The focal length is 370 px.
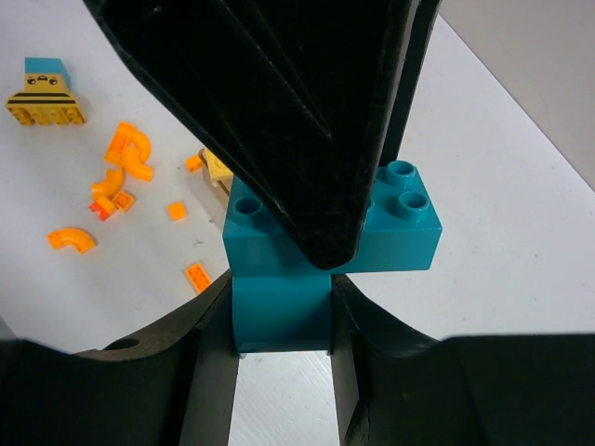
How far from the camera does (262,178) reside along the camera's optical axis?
0.093 meters

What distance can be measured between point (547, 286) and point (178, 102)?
555mm

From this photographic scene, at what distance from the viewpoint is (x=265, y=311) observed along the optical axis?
4.66 inches

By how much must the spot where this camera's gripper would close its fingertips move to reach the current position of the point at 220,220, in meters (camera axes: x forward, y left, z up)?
(0.257, 0.081, 0.025)

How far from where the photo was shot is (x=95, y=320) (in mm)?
351

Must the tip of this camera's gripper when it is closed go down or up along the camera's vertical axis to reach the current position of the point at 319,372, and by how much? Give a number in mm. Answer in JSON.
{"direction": "down", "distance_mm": 136}

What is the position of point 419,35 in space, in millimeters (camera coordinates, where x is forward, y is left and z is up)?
(106, -35, 55)

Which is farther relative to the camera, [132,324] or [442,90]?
[442,90]

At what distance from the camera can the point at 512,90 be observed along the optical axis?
0.559 m

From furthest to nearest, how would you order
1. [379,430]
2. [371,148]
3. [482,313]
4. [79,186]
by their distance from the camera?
[482,313]
[79,186]
[371,148]
[379,430]

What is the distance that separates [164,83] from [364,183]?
0.050 m

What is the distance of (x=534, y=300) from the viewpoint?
0.478 metres

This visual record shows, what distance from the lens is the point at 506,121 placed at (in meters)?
0.548

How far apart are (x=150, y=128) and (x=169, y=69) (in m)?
0.371

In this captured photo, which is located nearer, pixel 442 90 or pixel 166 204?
pixel 166 204

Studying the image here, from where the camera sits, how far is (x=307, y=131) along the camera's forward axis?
0.085 meters

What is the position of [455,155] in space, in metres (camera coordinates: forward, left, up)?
(0.508, -0.216, 0.097)

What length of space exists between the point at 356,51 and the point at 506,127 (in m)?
0.568

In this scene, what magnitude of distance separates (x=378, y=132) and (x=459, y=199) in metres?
0.454

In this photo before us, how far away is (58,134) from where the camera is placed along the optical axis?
15.23 inches

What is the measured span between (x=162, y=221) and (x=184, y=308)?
314 millimetres

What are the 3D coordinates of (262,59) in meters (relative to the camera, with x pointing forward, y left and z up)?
(0.078, 0.008, 0.035)

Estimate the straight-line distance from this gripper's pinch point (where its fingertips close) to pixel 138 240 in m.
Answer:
0.281

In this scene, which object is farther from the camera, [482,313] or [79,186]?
[482,313]

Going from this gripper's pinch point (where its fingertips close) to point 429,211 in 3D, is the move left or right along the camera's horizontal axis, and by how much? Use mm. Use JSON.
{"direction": "right", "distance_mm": 45}

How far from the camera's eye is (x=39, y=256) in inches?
13.89

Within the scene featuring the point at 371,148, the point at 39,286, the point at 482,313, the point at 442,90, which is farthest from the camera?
the point at 442,90
